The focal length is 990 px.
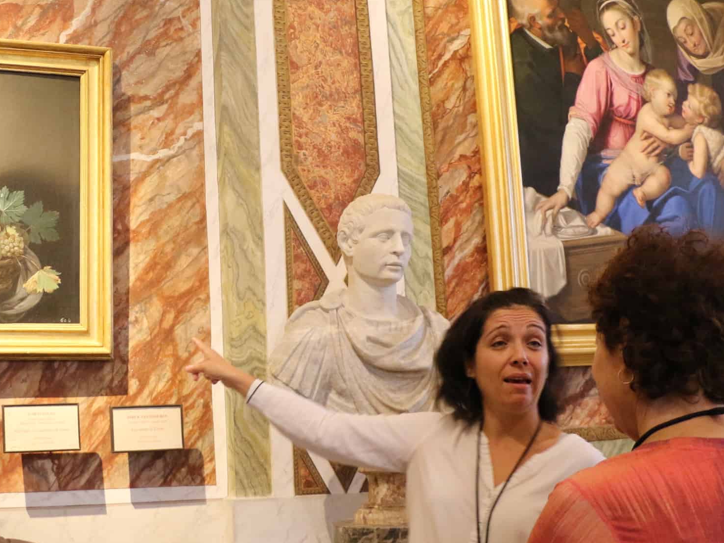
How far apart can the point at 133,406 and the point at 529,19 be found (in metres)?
3.18

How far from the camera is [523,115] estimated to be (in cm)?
576

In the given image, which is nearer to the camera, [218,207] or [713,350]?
[713,350]

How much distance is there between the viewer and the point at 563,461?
2863 mm

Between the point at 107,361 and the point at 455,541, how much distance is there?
7.97 feet

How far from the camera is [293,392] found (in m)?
4.24

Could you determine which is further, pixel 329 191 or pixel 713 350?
pixel 329 191

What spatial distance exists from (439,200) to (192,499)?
6.87ft

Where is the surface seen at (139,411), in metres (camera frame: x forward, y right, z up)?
(4.62, -1.05, -0.66)

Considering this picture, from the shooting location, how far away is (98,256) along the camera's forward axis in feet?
15.5

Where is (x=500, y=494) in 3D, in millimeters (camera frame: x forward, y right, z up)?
(2802, 384, -622)

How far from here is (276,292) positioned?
16.3ft

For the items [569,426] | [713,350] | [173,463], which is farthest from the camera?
[569,426]

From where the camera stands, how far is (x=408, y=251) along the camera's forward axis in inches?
183

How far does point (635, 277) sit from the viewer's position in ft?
5.82

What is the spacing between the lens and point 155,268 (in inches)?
192

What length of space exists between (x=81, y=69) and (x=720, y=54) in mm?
3966

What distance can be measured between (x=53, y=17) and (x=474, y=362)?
302 centimetres

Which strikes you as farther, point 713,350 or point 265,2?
point 265,2

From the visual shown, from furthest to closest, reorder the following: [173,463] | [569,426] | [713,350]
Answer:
1. [569,426]
2. [173,463]
3. [713,350]

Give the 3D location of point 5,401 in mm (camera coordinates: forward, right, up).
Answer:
(4480, -1652, -604)

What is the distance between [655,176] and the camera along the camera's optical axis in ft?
19.8

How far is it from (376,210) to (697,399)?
2.93 m
